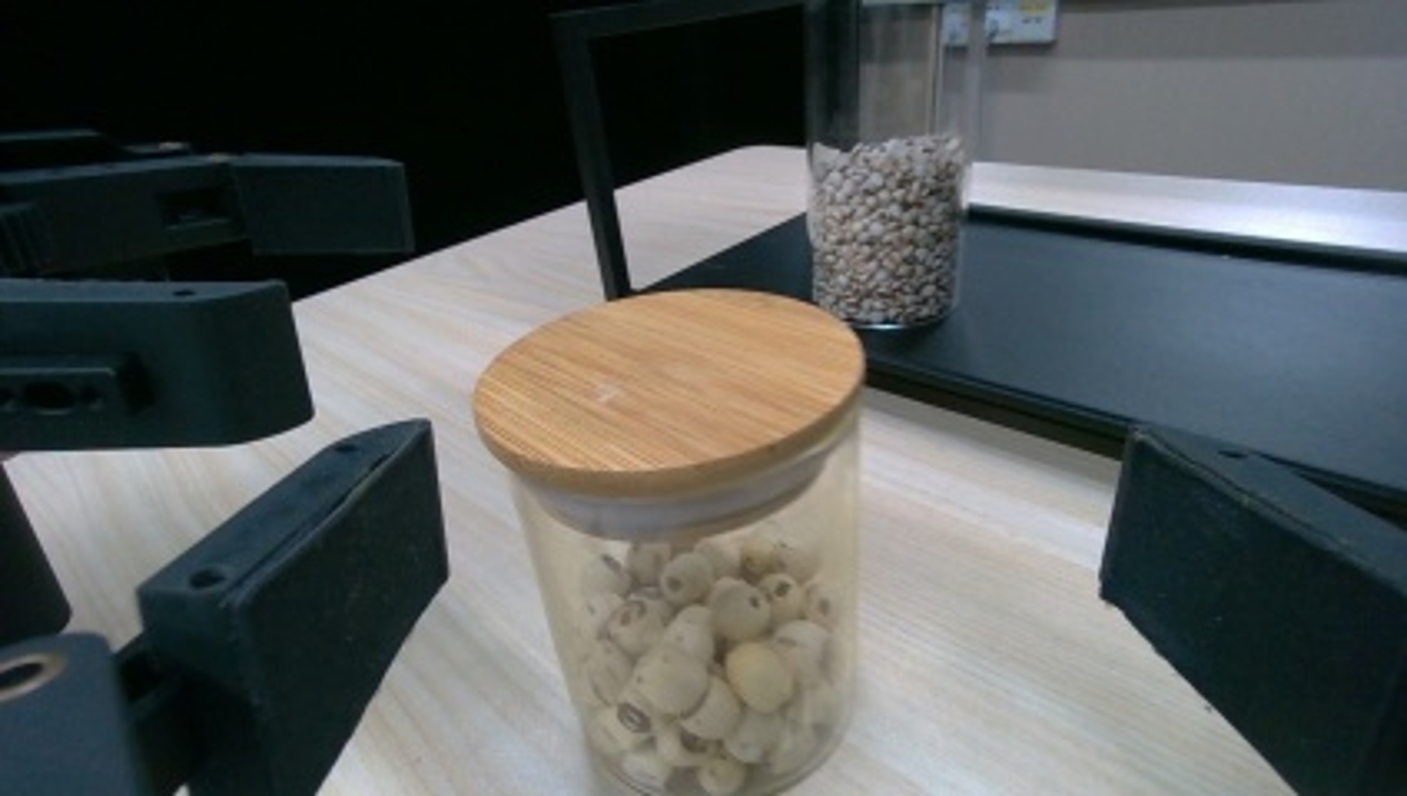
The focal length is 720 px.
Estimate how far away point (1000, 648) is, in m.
0.18
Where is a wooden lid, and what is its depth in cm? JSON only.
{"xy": [665, 389], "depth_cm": 13.2}
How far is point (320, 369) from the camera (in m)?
0.36
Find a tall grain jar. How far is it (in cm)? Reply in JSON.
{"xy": [890, 64], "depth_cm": 28.1}
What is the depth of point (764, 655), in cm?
13.6
